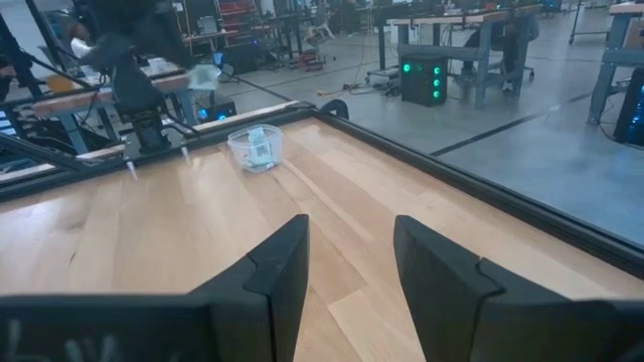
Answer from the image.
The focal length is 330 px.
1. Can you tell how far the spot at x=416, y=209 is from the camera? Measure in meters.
0.408 meters
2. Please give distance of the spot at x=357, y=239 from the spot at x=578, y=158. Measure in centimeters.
234.1 centimeters
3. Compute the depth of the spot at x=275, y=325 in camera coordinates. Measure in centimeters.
6.1 centimeters
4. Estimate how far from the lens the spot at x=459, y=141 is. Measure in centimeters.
250.9 centimeters
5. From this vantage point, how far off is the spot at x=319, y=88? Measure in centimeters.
403.9 centimeters
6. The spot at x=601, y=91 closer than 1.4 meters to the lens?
No
